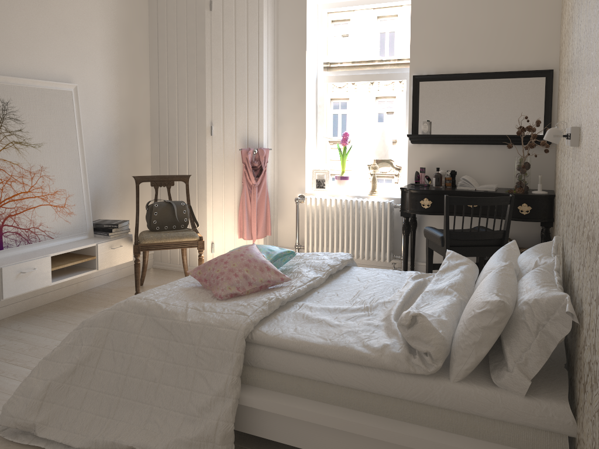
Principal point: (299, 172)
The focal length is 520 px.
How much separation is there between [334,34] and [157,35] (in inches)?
64.0

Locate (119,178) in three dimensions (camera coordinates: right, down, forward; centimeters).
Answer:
(-153, 5, 437)

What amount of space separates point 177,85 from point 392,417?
352 centimetres

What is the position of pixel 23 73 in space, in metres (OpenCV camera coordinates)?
(-1.88, -0.67, 3.53)

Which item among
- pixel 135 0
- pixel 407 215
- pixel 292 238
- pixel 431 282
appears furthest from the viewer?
pixel 292 238

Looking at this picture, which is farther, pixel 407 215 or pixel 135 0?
pixel 135 0

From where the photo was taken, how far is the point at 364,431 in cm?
171

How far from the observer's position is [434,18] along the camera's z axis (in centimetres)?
423

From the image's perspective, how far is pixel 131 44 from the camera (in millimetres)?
4447

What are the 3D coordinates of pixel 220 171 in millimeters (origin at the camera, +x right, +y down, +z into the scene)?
(-689, -14, 4522)

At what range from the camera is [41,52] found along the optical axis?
3.65 m

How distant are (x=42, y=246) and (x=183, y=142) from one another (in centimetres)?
148

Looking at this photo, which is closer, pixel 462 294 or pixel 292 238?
pixel 462 294

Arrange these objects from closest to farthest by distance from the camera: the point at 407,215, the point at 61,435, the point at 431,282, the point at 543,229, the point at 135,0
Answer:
the point at 61,435
the point at 431,282
the point at 543,229
the point at 407,215
the point at 135,0

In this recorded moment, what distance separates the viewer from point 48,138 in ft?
11.9

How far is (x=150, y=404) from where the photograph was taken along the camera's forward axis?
6.54 feet

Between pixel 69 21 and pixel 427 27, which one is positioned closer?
pixel 69 21

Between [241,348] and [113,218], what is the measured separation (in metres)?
2.77

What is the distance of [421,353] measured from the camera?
1.75 metres

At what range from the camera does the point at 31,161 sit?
3504 mm

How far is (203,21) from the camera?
439cm

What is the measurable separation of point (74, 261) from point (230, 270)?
176cm

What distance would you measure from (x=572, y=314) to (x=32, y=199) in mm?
3279
